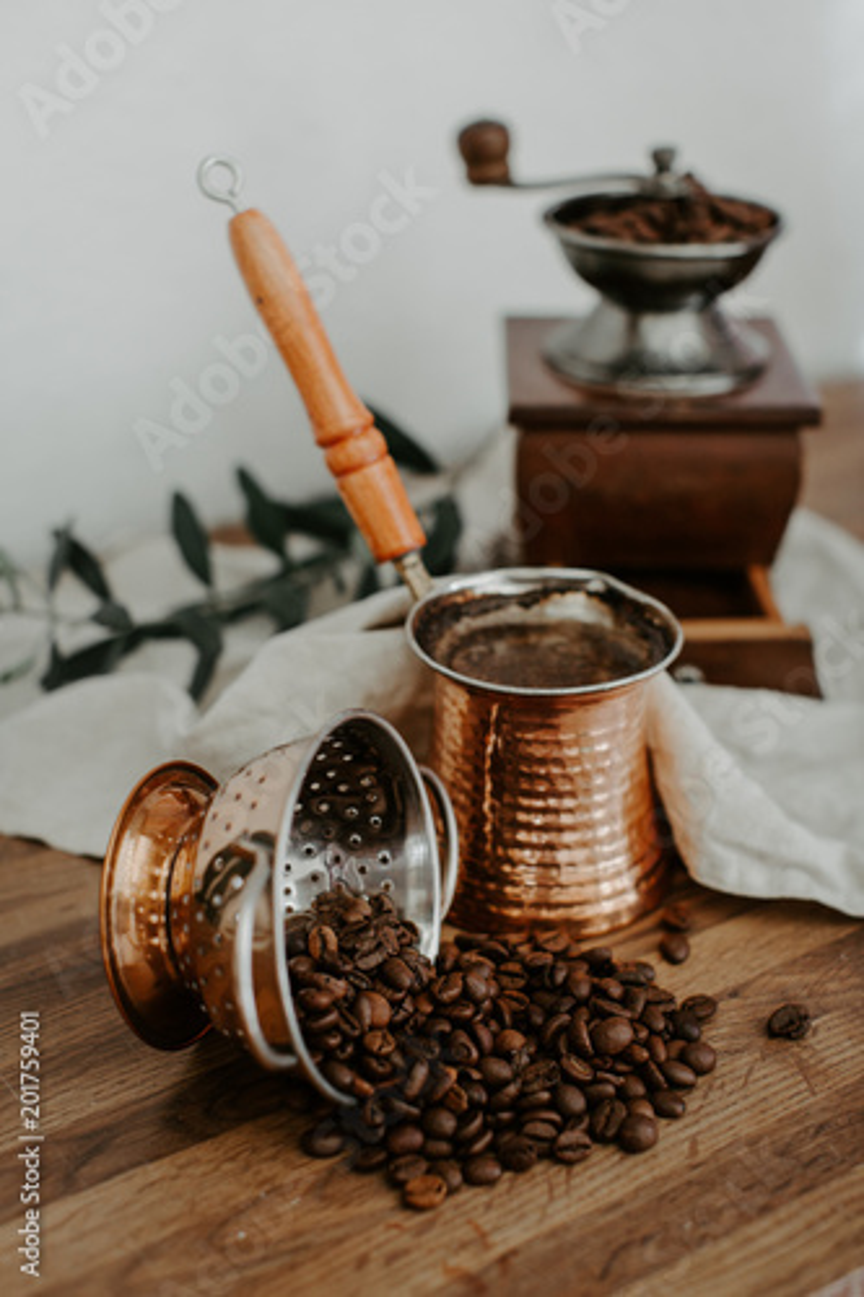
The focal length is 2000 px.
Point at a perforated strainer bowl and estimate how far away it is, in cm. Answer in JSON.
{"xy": [258, 878], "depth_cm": 46.6}
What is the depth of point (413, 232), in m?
0.787
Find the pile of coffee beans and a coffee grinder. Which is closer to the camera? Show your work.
Pile of coffee beans: pixel (481, 1046), depth: about 50.3 cm
Coffee grinder: pixel (662, 413), depth: about 63.8 cm
Depths: 50.3 < 63.8
Closer to the camera: pile of coffee beans
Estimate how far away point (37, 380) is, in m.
0.720
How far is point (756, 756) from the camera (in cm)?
62.2
